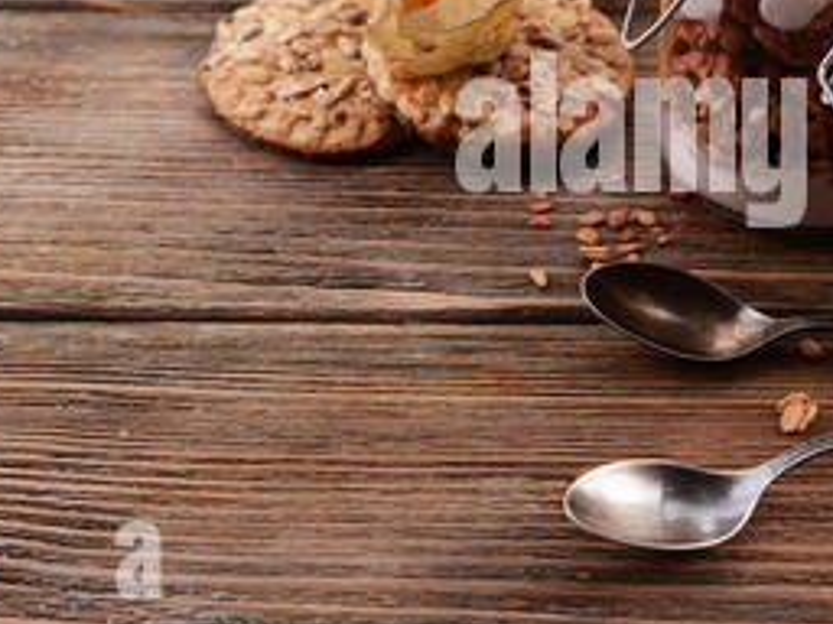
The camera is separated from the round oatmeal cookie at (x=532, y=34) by 71.1 cm.
